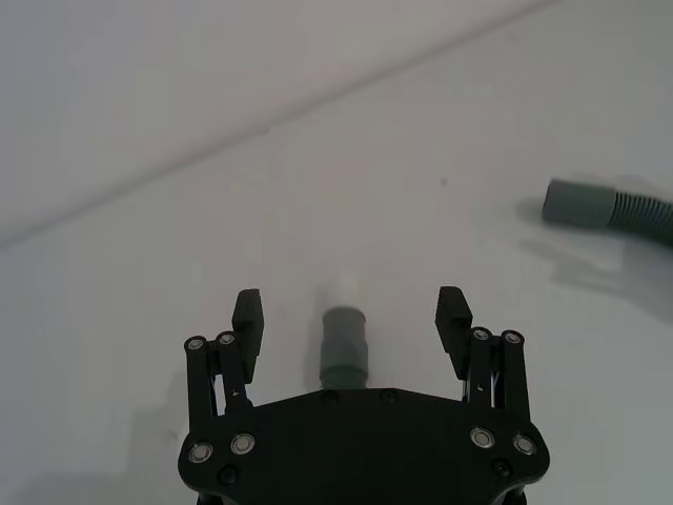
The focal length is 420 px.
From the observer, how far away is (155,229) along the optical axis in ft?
0.924

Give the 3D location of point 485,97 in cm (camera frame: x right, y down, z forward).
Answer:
(14.8, -15.5, 40.7)

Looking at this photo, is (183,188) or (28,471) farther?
(183,188)

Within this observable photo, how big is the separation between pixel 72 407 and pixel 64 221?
146 mm

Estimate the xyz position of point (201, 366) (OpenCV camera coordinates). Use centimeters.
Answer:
(-4.3, 3.6, 13.3)

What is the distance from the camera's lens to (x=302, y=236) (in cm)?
27.7

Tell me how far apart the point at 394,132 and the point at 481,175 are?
8.6 centimetres

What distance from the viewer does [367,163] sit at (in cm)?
33.2

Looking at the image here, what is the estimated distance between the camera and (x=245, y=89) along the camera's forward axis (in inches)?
13.02

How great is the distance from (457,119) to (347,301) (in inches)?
9.03

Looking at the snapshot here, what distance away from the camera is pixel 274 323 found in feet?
0.763

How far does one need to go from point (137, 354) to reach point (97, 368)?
0.020m

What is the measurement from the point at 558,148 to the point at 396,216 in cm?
17.0

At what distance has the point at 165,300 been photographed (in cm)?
24.2

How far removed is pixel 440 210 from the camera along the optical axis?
0.967ft

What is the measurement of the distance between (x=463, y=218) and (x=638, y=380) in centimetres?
13.7

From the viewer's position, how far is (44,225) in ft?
0.931

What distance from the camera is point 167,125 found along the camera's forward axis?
1.006ft

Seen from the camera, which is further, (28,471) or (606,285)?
(606,285)

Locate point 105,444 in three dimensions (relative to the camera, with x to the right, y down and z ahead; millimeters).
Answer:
(-106, 87, 188)

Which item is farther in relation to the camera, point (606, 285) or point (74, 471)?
point (606, 285)
